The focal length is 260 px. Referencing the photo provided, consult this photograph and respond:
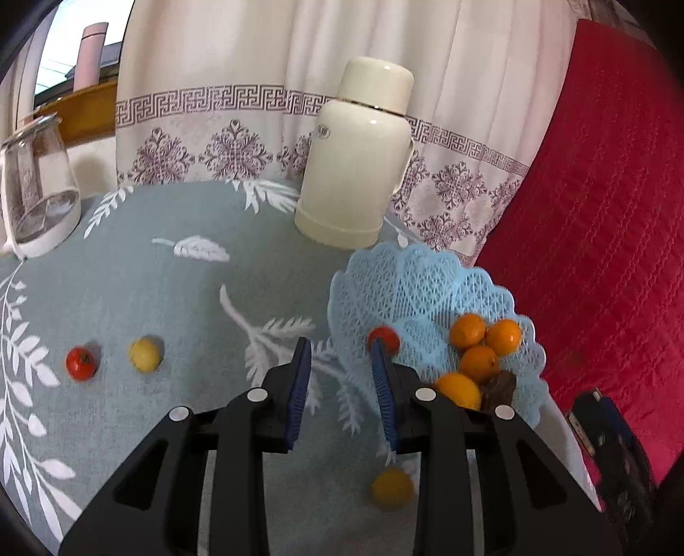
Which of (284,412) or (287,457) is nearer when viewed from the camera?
(284,412)

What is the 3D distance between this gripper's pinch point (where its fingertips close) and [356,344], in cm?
8.0

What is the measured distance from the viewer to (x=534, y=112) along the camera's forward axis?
0.592 meters

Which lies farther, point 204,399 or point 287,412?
point 204,399

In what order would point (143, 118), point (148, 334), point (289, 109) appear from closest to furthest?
1. point (148, 334)
2. point (143, 118)
3. point (289, 109)

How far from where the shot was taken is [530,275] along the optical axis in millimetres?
804

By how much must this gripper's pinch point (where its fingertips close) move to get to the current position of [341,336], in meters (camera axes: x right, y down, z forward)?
(0.002, 0.003, 0.045)

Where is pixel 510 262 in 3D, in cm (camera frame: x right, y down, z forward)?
(67.8, -7.2, 88.4)

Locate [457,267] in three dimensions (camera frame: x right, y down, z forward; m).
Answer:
(0.132, -0.015, 0.273)

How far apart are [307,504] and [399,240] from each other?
1.164 feet

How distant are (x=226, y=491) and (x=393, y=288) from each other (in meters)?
0.243

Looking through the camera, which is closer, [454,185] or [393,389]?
[393,389]

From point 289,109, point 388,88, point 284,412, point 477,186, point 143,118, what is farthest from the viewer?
point 477,186

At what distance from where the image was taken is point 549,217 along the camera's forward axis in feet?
2.383

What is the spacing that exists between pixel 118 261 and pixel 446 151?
2.438ft

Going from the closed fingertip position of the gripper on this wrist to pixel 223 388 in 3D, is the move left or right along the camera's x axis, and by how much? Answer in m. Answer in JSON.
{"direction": "left", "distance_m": 0.084}

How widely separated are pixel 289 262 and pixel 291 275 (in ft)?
0.076

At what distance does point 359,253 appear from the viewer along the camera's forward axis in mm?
231

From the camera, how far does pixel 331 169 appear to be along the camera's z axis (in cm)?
28.8

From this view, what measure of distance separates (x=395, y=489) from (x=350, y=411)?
0.070 metres

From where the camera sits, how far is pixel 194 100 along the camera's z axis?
13.29 inches

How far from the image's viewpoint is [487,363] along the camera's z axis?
19.7 cm

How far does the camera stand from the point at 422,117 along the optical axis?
45.6 cm

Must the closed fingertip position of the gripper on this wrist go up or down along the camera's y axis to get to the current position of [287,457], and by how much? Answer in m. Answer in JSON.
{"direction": "down", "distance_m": 0.079}

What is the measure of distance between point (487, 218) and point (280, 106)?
2.505 ft

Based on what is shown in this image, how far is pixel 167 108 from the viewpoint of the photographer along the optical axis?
1.055 feet

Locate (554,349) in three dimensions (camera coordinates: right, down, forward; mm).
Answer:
(770, 245, 684)
